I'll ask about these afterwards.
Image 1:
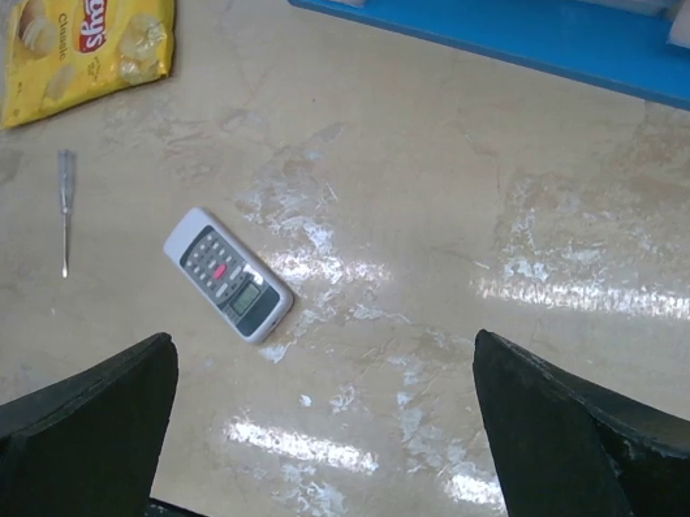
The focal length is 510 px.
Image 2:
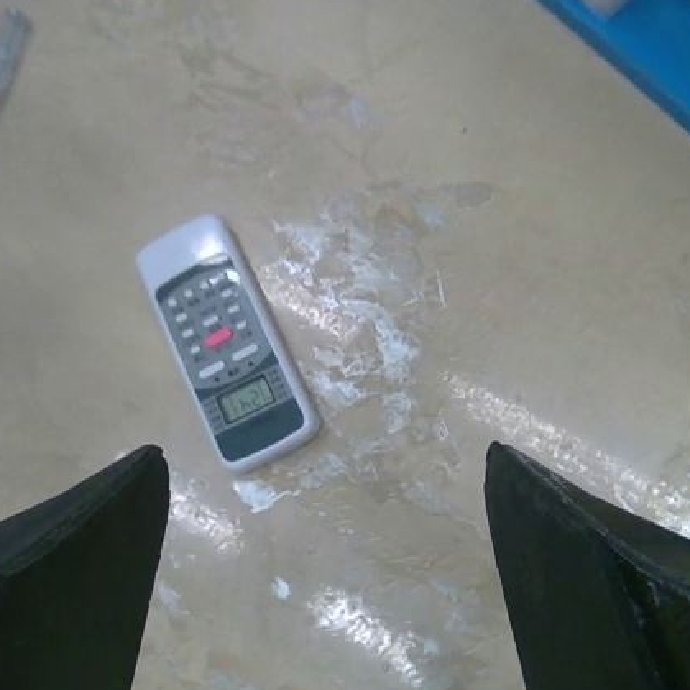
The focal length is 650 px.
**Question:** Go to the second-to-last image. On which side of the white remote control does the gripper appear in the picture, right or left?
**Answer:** right

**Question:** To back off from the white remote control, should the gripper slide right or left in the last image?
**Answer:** right

